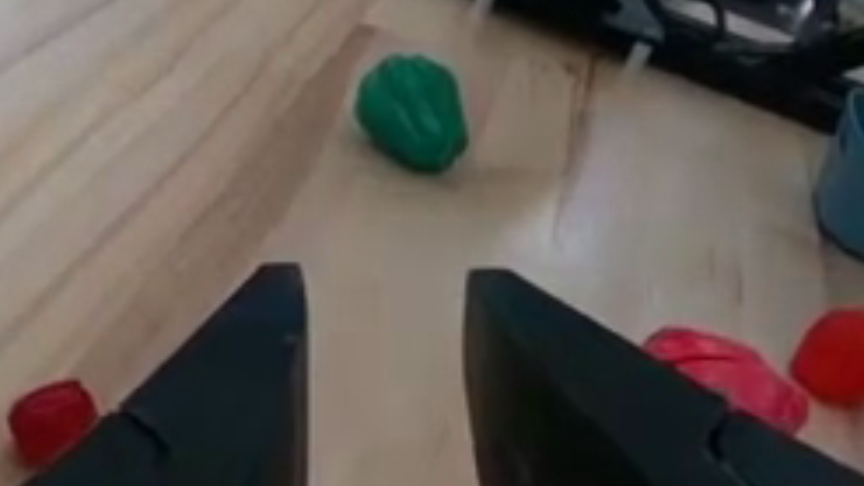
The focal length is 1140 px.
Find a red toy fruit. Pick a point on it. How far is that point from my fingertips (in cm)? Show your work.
Where the fingertips would meet: at (389, 331), depth ~ 11.0 cm
Red toy fruit: at (855, 351), depth ~ 46.5 cm
Forward = object depth - fingertip depth = 46.5 - 11.0 = 35.5 cm
Right of the fingertips ~ 22.5 cm
Down from the fingertips ~ 7.1 cm
Total distance = sqrt(forward**2 + right**2 + down**2) = sqrt(35.5**2 + 22.5**2 + 7.1**2) = 42.6 cm
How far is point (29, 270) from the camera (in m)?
0.404
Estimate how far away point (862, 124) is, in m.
0.603
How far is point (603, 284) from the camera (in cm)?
50.2
